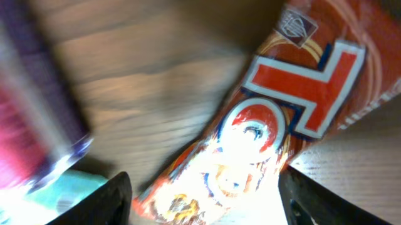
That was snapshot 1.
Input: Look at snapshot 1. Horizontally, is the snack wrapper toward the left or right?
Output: Right.
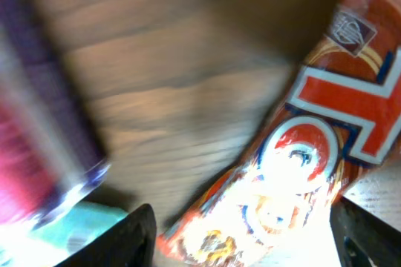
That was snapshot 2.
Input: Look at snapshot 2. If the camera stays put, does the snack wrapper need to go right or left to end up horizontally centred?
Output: Left.
